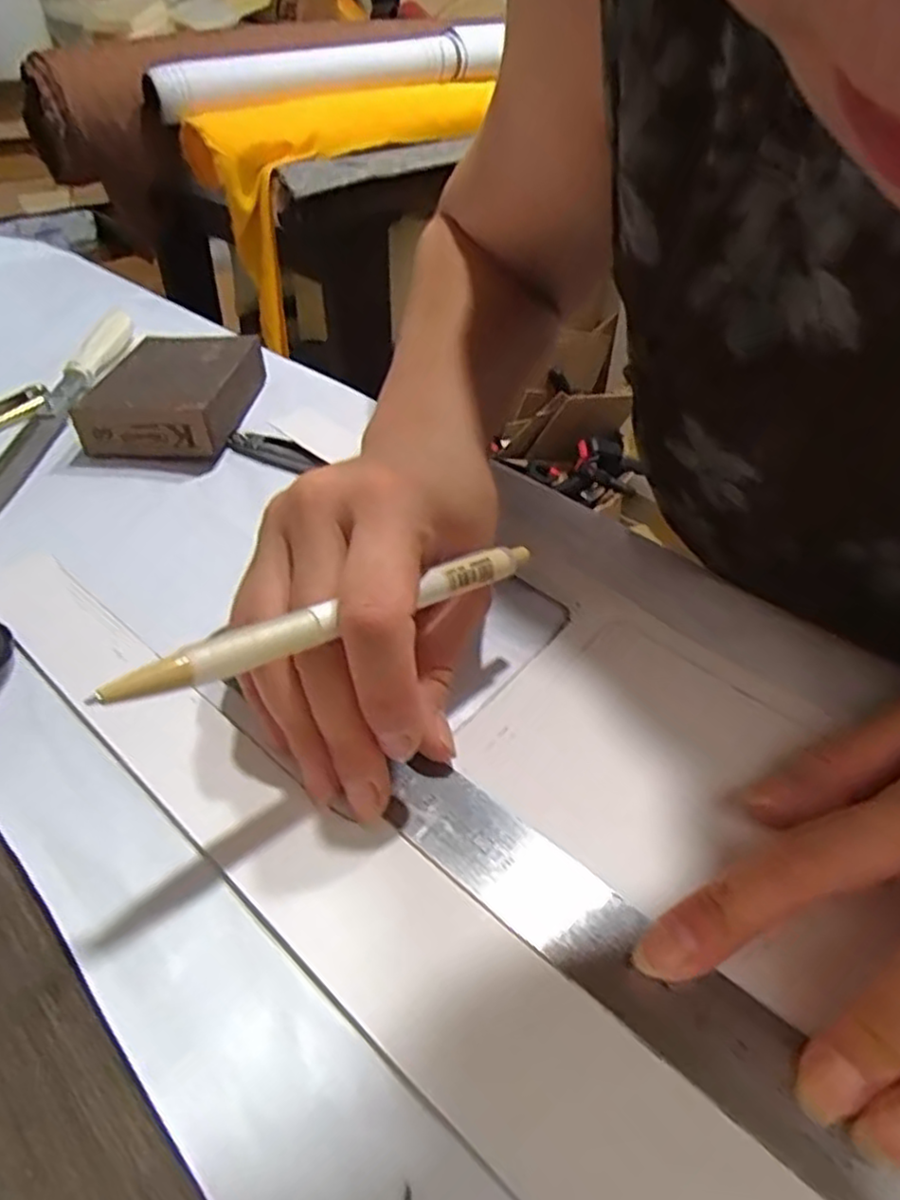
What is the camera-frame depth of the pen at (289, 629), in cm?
19.8
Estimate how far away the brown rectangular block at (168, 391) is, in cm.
38.0
